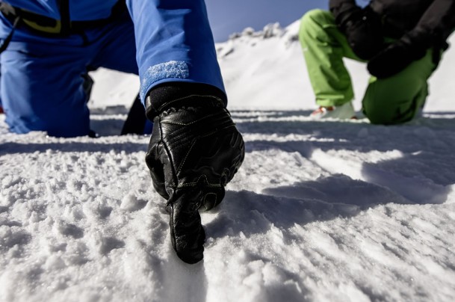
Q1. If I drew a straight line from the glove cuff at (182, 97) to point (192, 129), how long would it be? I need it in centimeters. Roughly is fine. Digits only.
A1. 5

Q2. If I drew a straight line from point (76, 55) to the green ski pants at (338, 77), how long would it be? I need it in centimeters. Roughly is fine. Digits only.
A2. 103

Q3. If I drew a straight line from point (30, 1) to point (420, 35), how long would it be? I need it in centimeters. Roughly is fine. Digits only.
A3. 120

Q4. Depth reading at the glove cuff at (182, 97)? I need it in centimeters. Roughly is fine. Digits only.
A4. 51

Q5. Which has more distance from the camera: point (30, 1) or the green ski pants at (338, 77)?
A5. green ski pants at (338, 77)

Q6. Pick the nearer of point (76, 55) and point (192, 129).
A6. point (192, 129)

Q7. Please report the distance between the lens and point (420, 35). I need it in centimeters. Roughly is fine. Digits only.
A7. 131

